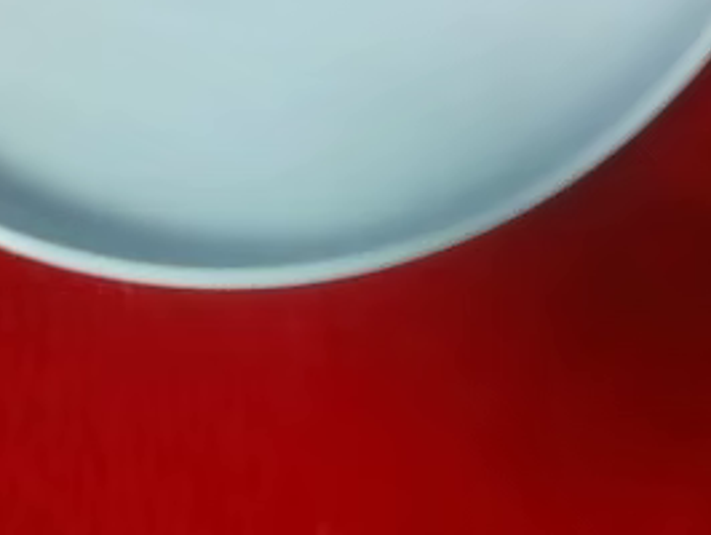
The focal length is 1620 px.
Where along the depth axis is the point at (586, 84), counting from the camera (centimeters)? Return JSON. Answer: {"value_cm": 30.2}
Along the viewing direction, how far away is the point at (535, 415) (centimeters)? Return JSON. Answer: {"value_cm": 32.9}
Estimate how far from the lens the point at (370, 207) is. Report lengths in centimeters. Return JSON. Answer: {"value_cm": 30.2}
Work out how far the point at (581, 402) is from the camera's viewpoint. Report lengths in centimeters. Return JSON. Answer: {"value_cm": 32.9}
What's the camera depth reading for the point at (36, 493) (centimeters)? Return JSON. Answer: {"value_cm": 32.0}
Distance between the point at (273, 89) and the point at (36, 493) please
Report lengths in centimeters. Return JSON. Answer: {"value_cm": 9.3}
